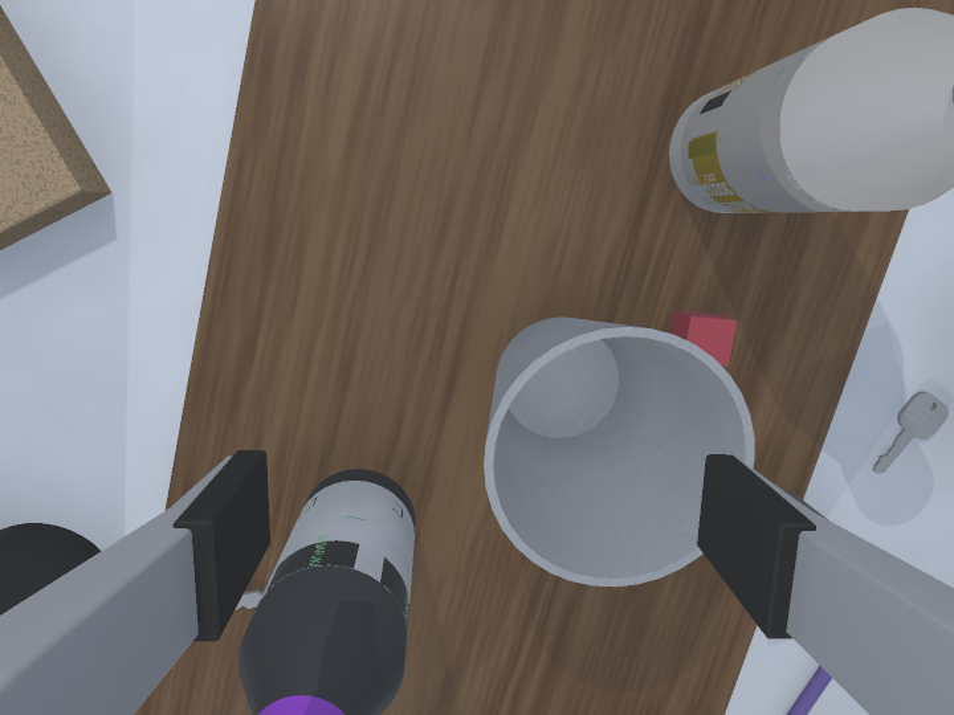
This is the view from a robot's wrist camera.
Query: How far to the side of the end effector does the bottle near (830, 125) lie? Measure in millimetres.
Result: right: 97 millimeters
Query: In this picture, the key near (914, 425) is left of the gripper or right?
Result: right
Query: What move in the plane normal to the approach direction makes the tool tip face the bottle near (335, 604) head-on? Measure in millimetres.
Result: left: 45 millimeters, then down: 63 millimeters
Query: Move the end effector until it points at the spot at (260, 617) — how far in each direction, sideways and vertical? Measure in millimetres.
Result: left: 71 millimeters, then down: 68 millimeters
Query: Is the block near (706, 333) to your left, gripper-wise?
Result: no
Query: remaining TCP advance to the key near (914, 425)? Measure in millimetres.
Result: 177 millimeters
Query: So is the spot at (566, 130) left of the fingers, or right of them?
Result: right
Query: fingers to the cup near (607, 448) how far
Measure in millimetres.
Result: 167 millimeters
